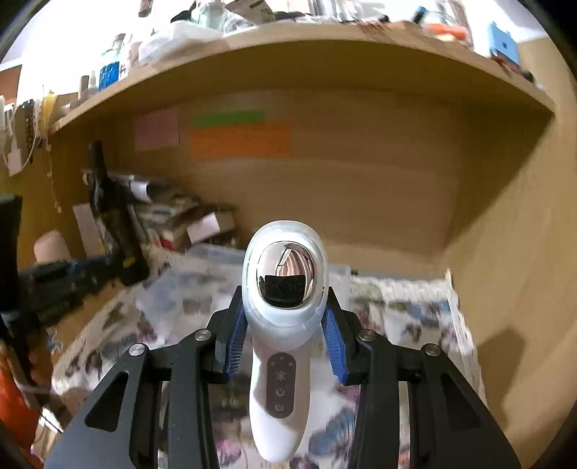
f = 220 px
* **more distant of the spot at pixel column 349, row 213 / the spot at pixel column 370, row 151:** The spot at pixel column 349, row 213
* **range to the spot at pixel column 441, row 302:** 11.7 inches
* **the spot at pixel column 452, row 318 camera range:** 10.4 inches
* **camera depth of the spot at pixel column 445, row 294:** 11.8 inches
